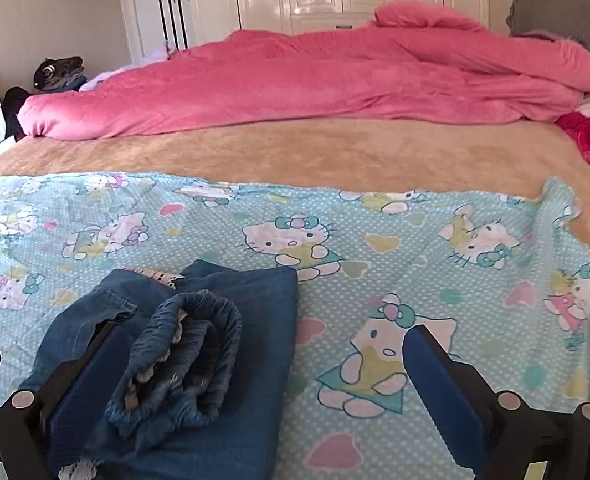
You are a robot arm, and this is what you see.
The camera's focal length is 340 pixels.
Q1. Pixel (232, 130): more than 42 inches from the lens or not?
A1. Nope

Q2. Pixel (487, 371) closer than pixel (128, 447)?
A2. Nope

Q3. When you look at this photo, can you tell me which of the two, pixel (430, 295) or pixel (359, 342), is positioned farther away from the camera that took it?
A3. Farther: pixel (430, 295)

